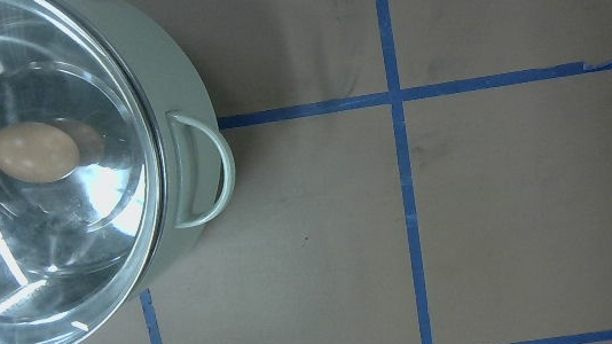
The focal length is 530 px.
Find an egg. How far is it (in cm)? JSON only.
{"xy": [32, 151], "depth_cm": 37.1}
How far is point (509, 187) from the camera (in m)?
0.446
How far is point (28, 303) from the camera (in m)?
0.350
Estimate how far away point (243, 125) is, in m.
0.438
